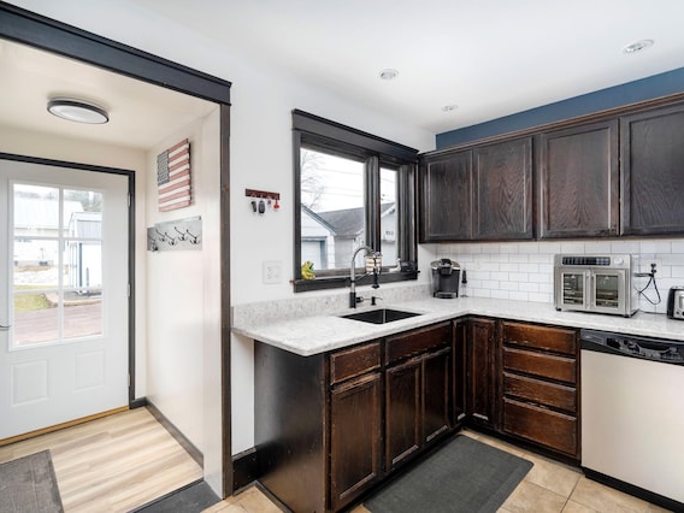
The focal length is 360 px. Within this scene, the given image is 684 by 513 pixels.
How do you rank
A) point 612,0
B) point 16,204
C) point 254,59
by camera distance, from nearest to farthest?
point 612,0 < point 254,59 < point 16,204

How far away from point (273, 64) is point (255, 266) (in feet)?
4.33

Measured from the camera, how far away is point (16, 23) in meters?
1.51

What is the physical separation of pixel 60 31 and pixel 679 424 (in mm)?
3576

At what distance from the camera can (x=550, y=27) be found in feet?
6.35

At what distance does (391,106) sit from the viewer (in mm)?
3028

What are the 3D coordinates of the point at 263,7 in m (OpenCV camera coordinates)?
(-0.39, -1.24, 1.82)

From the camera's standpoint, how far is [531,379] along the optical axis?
2.46 m

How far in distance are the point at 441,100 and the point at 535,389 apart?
2294mm

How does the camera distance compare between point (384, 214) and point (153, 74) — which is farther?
point (384, 214)

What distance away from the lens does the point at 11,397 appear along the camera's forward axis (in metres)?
2.81

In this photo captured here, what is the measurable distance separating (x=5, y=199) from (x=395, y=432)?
327 centimetres

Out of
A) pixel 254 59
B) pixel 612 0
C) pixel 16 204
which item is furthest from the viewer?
pixel 16 204

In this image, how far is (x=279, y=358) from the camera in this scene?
6.78 feet

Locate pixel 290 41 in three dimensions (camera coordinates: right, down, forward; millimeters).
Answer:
(-294, -1246, 2103)

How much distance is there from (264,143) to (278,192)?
0.32 metres

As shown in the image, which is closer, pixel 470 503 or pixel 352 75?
pixel 470 503

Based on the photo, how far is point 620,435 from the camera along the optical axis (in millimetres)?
2070

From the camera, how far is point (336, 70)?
2.42m

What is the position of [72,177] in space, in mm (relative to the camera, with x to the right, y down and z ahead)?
(-2235, -657, 3082)

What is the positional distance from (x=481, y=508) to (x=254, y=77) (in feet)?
9.44

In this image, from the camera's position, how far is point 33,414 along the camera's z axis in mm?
2889

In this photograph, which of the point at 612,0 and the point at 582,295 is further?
the point at 582,295
